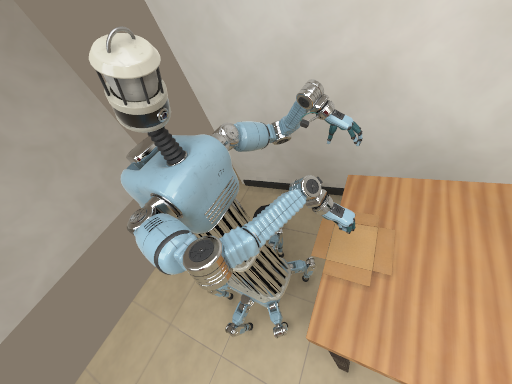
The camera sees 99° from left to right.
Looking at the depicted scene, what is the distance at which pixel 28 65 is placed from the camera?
2.063m

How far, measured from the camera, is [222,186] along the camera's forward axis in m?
0.794

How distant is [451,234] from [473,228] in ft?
0.203

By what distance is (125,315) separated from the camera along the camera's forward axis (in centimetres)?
185.0

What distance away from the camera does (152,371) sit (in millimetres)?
1489

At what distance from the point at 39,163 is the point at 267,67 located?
7.942 feet

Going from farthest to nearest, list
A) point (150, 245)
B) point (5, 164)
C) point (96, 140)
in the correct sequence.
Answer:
point (96, 140) → point (5, 164) → point (150, 245)

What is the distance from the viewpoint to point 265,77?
1423 millimetres

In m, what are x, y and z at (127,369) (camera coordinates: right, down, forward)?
(-0.902, 1.246, 1.552)

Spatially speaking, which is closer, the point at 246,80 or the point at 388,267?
the point at 388,267

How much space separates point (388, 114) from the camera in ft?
4.218

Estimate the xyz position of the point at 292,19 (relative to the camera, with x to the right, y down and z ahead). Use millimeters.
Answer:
(186, -881, 1128)

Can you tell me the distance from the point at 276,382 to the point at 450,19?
6.335 ft

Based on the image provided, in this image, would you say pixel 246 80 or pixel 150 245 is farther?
pixel 246 80

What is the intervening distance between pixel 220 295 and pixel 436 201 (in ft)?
4.426

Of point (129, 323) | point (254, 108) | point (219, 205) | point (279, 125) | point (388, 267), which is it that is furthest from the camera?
point (129, 323)

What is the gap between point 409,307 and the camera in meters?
0.586

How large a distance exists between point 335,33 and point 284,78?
1.189 ft

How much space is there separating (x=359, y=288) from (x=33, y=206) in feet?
9.669

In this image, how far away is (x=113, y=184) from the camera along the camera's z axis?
2807 millimetres

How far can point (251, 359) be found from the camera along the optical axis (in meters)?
1.350

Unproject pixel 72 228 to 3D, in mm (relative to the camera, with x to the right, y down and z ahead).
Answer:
(-2062, 410, 2483)
